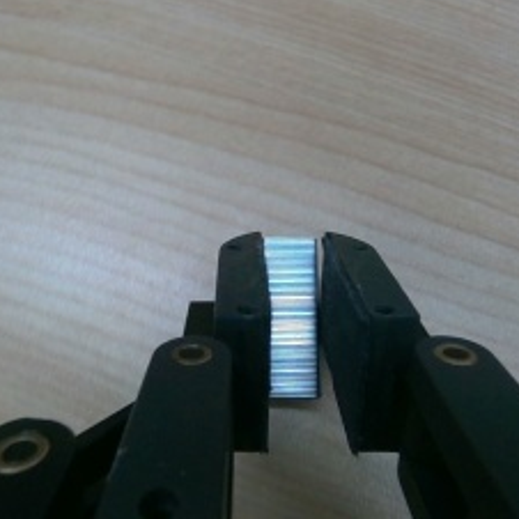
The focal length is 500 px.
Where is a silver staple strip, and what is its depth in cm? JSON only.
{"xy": [288, 251], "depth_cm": 10.2}
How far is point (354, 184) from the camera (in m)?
0.130
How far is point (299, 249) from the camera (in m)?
0.103
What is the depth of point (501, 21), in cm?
14.7
